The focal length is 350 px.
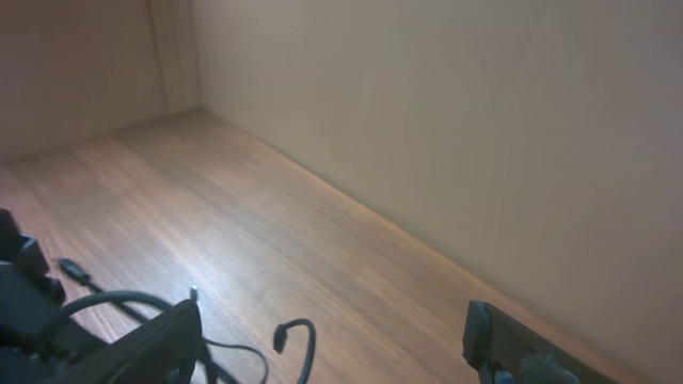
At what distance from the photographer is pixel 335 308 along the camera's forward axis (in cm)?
59.1

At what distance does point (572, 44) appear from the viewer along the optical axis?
44.5 centimetres

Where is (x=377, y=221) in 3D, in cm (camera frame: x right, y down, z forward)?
(8.7, 6.7, 77.2)

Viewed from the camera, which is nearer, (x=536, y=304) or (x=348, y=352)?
(x=348, y=352)

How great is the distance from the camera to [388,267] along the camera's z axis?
675 millimetres

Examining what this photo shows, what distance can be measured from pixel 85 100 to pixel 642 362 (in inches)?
48.87

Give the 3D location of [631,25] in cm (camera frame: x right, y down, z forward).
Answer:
(34.4, -19.5, 40.2)

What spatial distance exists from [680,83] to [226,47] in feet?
2.933

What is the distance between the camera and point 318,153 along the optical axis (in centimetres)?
84.9

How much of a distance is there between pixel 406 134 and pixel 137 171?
2.046 ft

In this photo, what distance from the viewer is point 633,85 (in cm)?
42.3

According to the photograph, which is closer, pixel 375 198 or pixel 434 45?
pixel 434 45

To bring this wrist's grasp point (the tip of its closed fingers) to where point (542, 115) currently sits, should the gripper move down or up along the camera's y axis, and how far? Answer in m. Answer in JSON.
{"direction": "up", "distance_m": 0.145}

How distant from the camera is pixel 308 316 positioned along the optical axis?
57.4 centimetres

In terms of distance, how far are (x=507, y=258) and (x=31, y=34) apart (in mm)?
1041

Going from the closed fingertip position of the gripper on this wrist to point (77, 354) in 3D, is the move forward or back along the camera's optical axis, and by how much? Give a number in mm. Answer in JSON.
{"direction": "forward", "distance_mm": 39}

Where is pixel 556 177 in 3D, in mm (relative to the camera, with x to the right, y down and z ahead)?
(334, -21, 524)

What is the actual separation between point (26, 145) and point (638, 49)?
1133 millimetres

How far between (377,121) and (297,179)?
0.871ft

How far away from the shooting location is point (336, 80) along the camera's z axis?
720 mm

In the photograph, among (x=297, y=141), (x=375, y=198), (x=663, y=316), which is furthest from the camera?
(x=297, y=141)

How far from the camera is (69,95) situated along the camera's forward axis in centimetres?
80.1

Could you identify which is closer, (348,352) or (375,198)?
(348,352)

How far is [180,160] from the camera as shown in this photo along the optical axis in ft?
2.818

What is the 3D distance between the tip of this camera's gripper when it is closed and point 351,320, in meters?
0.517

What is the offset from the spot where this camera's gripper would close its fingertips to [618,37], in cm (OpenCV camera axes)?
(33.9, -22.0, 32.0)

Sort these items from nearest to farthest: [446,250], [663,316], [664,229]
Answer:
[664,229] < [663,316] < [446,250]
